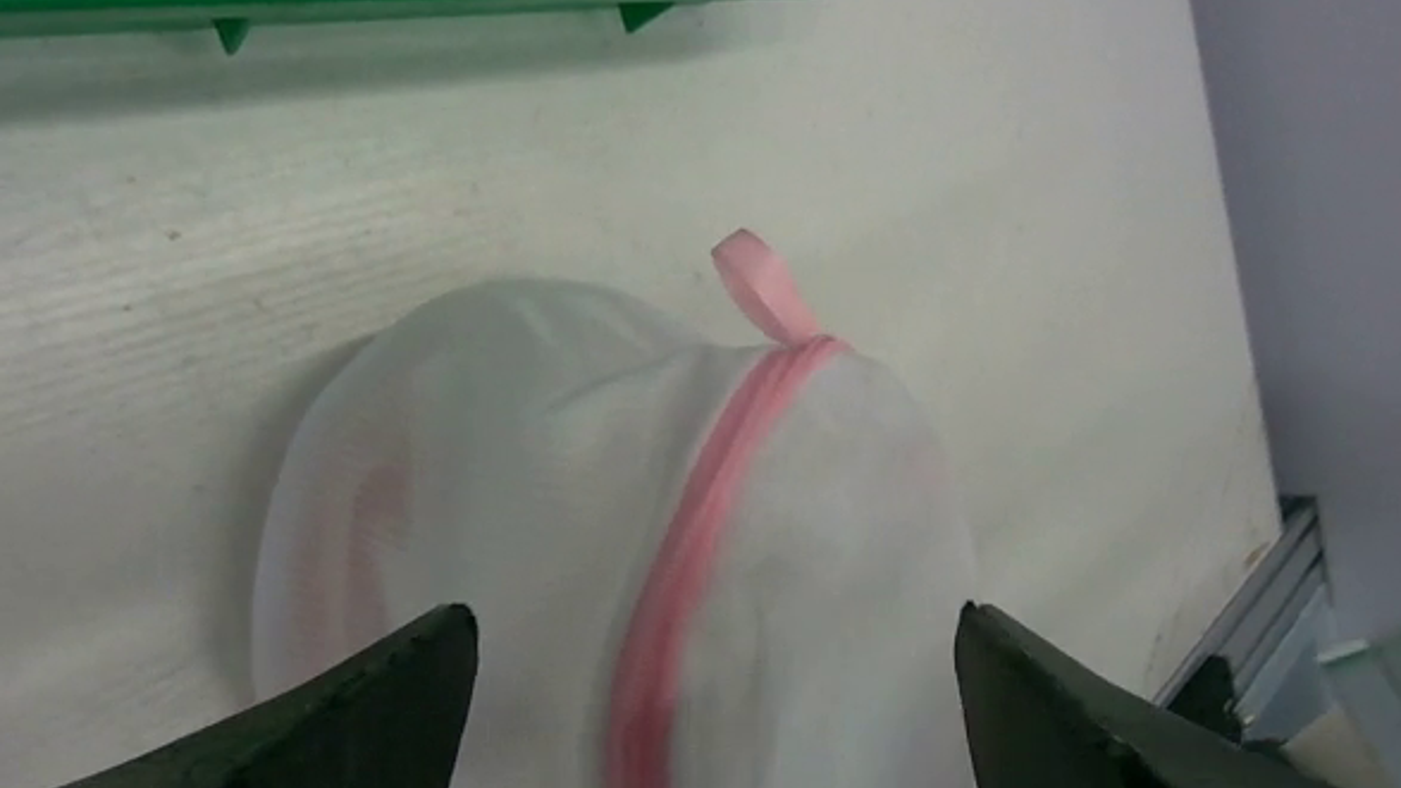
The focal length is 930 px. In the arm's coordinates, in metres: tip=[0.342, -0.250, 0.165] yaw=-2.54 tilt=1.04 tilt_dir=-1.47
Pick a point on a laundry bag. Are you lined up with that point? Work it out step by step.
Laundry bag: pixel (702, 543)
Going straight down, the gripper lands at: (399, 545)
Gap right in the picture ≈ 0.017 m
Gap up in the picture ≈ 0.008 m
Picture right, in the arm's axes = (cos(yaw), sin(yaw)) = (cos(-2.54), sin(-2.54)) = (-0.824, -0.566)
Picture up, in the arm's axes = (-sin(yaw), cos(yaw)) = (0.566, -0.824)
Move = gap right × picture right + gap up × picture up = 0.017 × (-0.824, -0.566) + 0.008 × (0.566, -0.824) = (-0.009, -0.016) m
New position = tip + move = (0.342, -0.250) + (-0.009, -0.016) = (0.333, -0.266) m
Length of the move = √((-0.009)² + (-0.016)²) = 0.018 m
Lined up (within 0.02 m)? 0.018 < 0.02, so yes
